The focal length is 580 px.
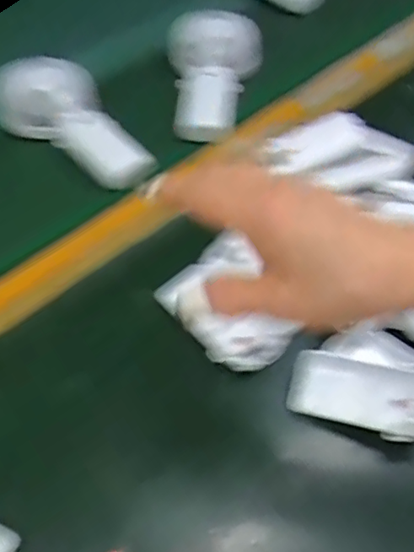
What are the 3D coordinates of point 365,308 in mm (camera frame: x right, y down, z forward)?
(67, 14, 244)

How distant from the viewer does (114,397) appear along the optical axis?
417 millimetres

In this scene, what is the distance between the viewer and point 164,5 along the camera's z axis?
858 millimetres

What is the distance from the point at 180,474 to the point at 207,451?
0.080 feet

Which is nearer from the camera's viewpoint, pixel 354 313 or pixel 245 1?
pixel 354 313

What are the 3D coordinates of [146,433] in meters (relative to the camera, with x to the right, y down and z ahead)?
(-0.043, 0.111, 0.412)

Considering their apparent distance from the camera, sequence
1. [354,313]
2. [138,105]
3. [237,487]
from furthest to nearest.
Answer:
[138,105], [237,487], [354,313]

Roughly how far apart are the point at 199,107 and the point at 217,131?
0.04 meters

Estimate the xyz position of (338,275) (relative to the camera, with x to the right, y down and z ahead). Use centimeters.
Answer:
(5.5, 0.0, 24.3)

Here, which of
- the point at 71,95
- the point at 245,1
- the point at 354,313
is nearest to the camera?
the point at 354,313

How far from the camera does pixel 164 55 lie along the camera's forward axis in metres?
0.67

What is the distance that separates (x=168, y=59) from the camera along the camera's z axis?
670mm

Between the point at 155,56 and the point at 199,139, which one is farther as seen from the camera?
the point at 155,56

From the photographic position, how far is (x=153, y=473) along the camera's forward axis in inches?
15.82

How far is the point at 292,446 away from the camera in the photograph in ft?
1.37

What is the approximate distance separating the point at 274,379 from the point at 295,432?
0.04 meters

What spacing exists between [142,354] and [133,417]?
1.78 inches

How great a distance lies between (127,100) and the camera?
65.3cm

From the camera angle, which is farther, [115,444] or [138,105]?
[138,105]

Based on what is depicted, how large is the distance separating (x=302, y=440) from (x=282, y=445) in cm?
1.5

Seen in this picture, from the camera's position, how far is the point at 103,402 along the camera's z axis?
416mm

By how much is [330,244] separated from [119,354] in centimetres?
22.5

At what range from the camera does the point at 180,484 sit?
15.80 inches
